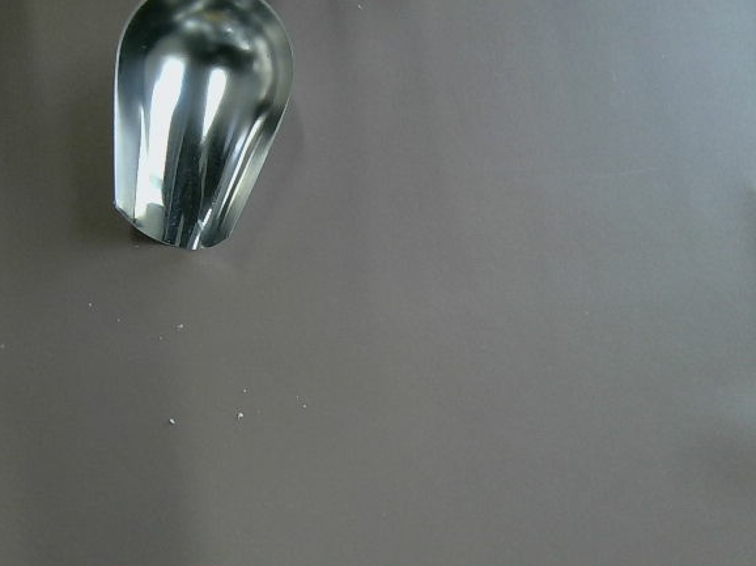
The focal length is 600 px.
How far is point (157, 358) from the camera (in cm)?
35.6
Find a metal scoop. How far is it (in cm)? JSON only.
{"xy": [204, 64], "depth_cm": 34.6}
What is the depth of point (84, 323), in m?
0.355
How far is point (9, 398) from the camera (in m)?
0.348
